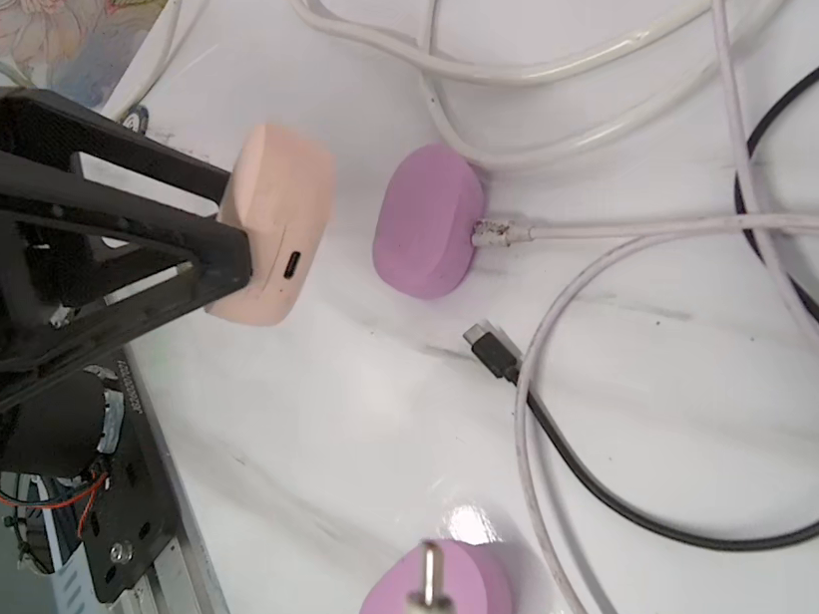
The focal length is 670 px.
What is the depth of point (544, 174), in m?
0.270
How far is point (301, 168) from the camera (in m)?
0.188
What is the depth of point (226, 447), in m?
0.350
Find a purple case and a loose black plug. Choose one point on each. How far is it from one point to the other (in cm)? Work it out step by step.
Purple case: at (427, 220), depth ~ 27.0 cm
Loose black plug: at (491, 350), depth ~ 25.7 cm
Difference across the image ~ 5.4 cm
Depth difference = 27.0 - 25.7 = 1.3 cm
Total distance = sqrt(difference across the image**2 + depth difference**2) = sqrt(5.4**2 + 1.3**2) = 5.6 cm
